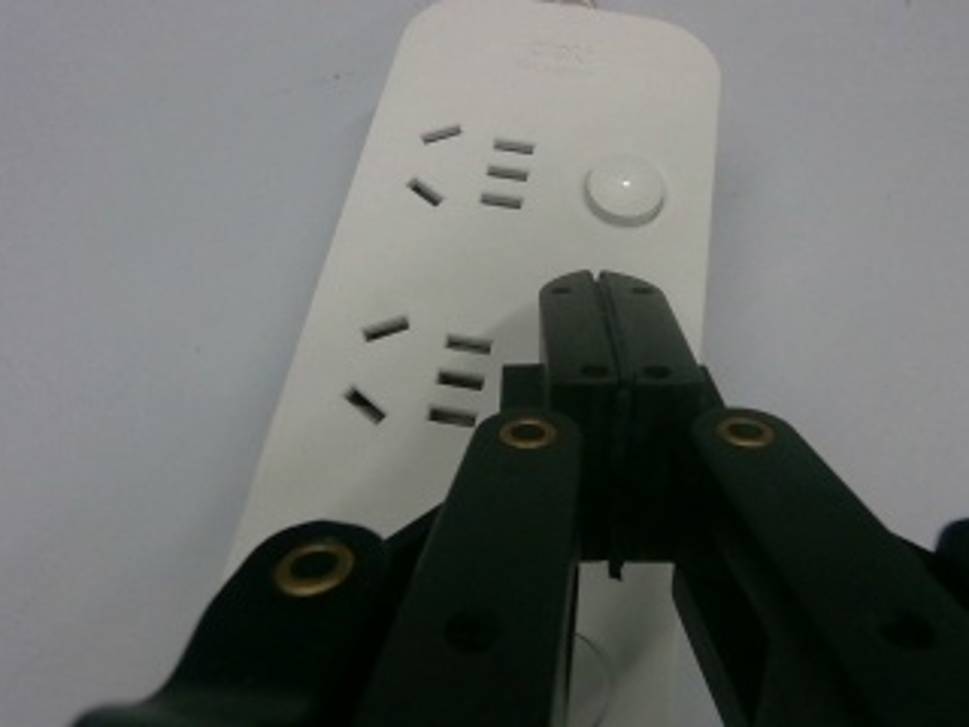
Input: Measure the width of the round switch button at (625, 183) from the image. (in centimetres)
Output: Best guess: 1.5 centimetres.
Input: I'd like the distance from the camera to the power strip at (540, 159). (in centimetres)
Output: The power strip at (540, 159) sits about 12.7 centimetres away.
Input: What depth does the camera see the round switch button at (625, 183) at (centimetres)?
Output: About 12.4 centimetres.
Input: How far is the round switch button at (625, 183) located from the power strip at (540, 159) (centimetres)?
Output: 1.7 centimetres
